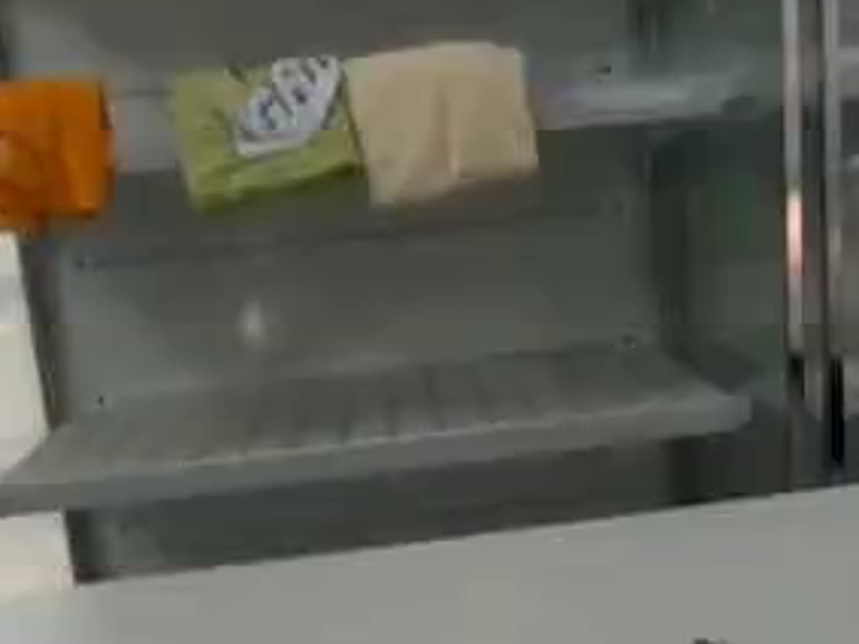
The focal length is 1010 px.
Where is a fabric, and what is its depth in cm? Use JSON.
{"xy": [267, 140], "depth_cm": 106.9}
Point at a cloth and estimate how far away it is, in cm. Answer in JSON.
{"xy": [443, 113], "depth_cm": 108.3}
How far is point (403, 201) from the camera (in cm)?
108.9
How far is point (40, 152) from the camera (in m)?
1.047
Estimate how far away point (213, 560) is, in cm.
154.1
